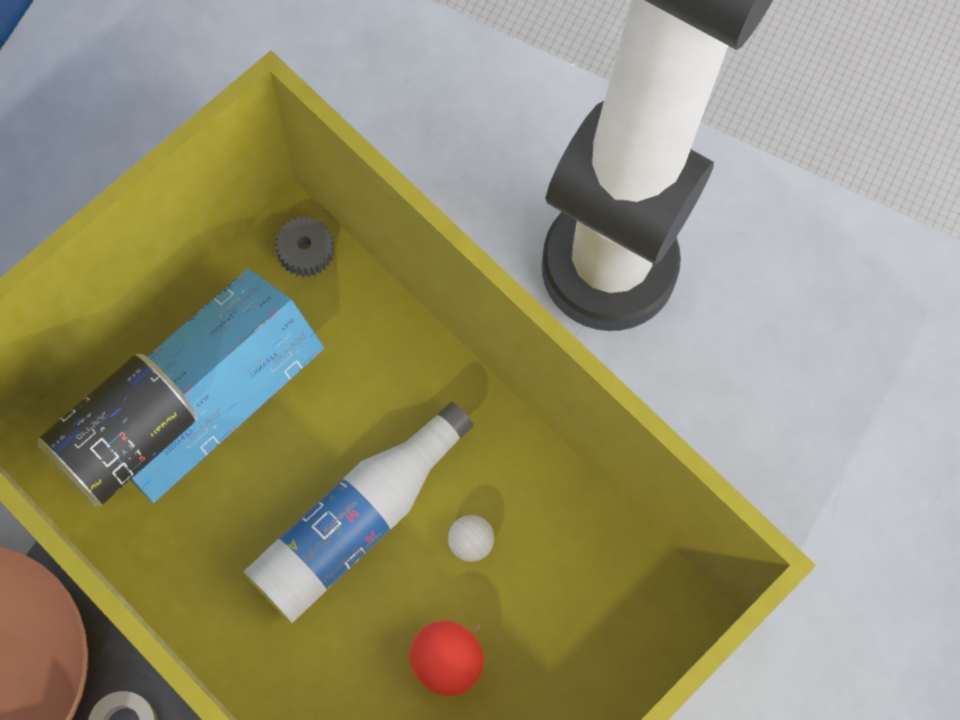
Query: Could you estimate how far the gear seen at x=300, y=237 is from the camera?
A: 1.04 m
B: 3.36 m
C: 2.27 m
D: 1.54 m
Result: D
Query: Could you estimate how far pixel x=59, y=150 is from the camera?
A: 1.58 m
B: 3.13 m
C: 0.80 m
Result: A
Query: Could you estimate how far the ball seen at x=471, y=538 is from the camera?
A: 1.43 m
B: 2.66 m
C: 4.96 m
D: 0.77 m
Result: A
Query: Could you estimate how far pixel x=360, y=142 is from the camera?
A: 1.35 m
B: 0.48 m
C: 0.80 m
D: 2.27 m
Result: A
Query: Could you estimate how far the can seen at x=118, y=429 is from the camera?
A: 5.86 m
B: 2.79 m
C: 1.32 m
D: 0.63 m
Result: C
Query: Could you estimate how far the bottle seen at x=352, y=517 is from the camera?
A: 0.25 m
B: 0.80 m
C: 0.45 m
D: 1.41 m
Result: D
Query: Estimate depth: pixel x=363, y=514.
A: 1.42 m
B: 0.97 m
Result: A
